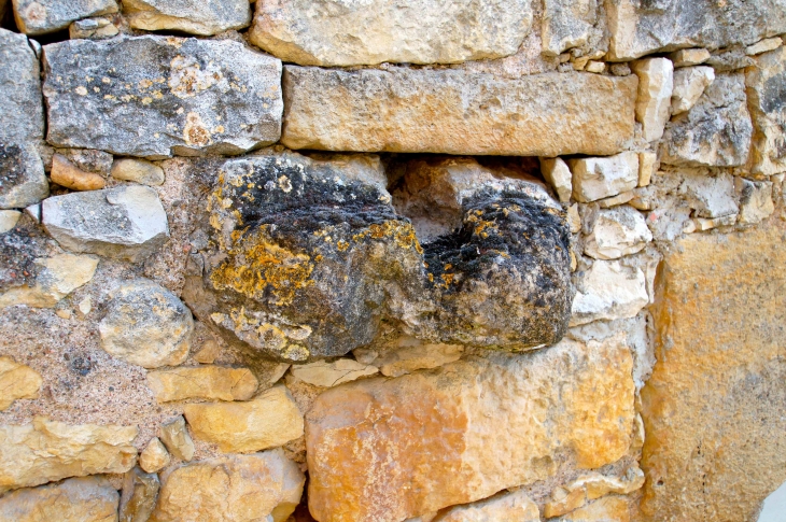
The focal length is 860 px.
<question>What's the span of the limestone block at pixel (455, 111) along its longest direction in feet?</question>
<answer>1.7 ft</answer>
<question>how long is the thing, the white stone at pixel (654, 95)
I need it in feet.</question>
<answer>0.5 ft</answer>
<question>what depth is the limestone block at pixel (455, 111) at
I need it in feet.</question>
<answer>4.3 ft</answer>
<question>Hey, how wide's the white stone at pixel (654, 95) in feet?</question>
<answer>0.2 ft</answer>
